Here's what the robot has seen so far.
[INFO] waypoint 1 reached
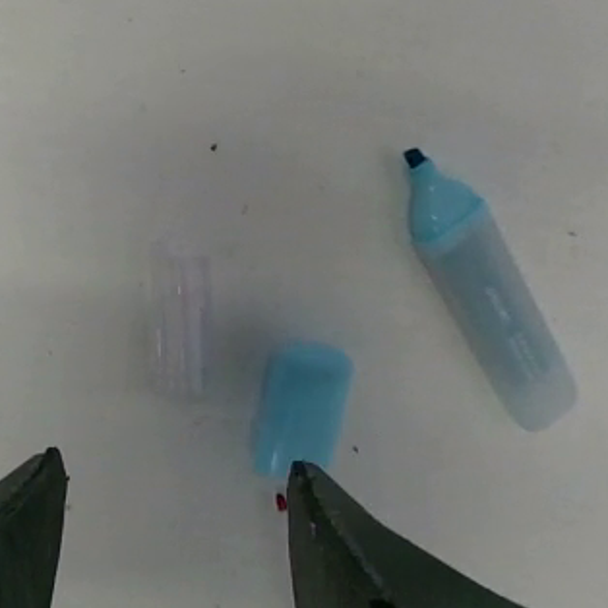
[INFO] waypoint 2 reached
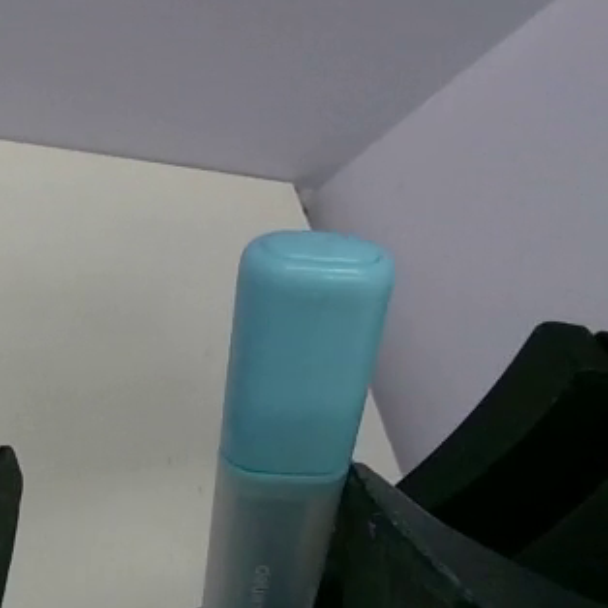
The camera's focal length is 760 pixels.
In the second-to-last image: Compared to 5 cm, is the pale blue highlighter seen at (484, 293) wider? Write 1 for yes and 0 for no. 0
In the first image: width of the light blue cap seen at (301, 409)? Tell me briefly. I'd put it at 2.5 cm.
